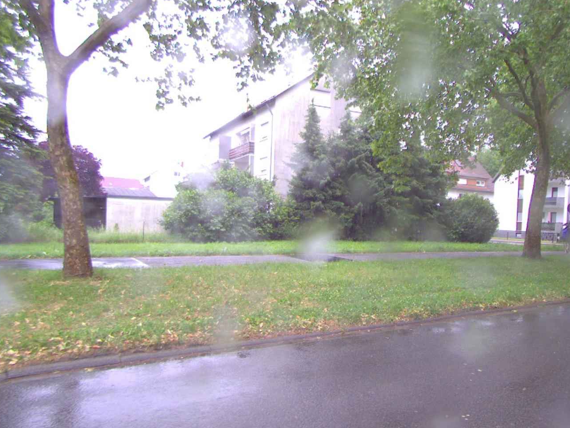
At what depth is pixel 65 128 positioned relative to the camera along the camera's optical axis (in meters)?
8.14

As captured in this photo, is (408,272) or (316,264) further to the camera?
(316,264)

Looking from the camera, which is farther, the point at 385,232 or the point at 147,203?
the point at 385,232

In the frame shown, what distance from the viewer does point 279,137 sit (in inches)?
1359

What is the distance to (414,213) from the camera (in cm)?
3245

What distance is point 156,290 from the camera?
24.1 ft

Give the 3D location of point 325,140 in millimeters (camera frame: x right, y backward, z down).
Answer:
(2940, -31372, -5057)

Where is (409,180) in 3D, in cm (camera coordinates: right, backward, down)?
(939, -3273, -239)

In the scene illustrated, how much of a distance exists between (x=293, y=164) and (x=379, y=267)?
1960 cm

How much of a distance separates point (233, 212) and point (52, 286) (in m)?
17.7

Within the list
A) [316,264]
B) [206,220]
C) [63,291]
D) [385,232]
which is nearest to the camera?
[63,291]

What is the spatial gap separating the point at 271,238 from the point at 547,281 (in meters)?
14.8

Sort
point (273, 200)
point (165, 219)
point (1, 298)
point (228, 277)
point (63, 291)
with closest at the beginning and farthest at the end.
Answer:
1. point (1, 298)
2. point (63, 291)
3. point (228, 277)
4. point (165, 219)
5. point (273, 200)

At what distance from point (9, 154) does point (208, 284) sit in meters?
15.2

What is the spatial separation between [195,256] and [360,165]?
20.9 meters

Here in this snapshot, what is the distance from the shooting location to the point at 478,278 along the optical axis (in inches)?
393

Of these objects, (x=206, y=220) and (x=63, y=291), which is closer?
(x=63, y=291)

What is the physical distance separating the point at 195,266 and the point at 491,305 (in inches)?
250

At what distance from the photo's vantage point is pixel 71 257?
26.7ft

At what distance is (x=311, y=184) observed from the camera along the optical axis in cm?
3045

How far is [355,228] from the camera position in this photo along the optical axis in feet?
101

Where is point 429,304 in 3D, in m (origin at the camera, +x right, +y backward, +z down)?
(2.48, -7.36, 1.49)

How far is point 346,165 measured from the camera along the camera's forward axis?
31.6 metres
